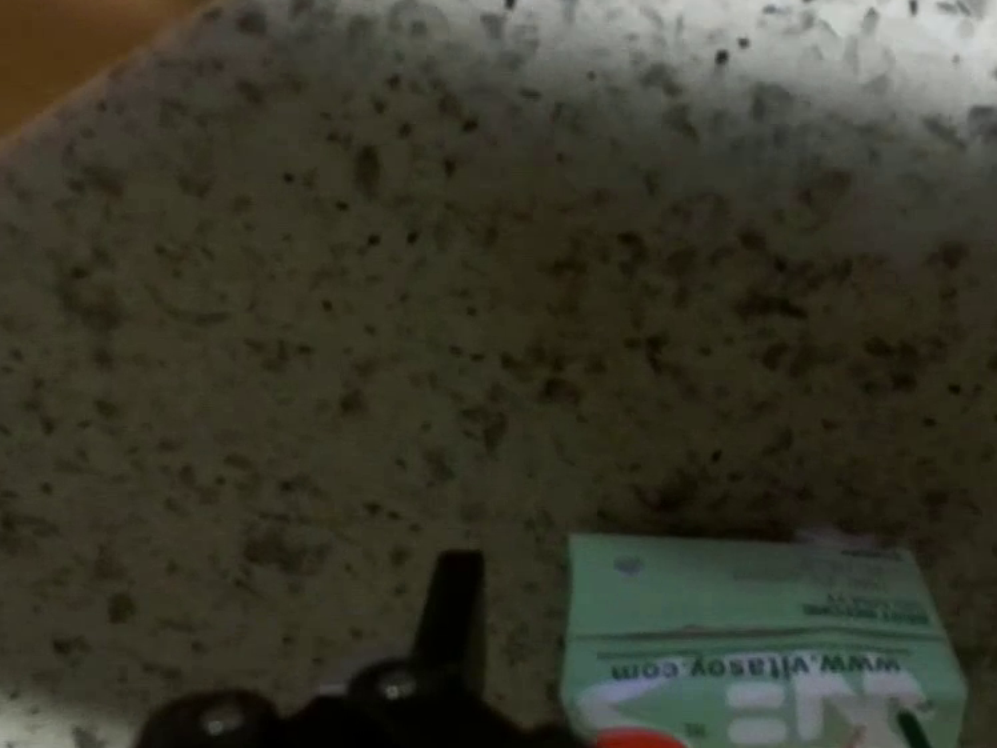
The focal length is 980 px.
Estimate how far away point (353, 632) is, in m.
0.203
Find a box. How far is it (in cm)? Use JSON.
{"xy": [759, 678], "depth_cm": 14.1}
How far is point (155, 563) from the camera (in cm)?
19.8
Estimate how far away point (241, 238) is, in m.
0.168
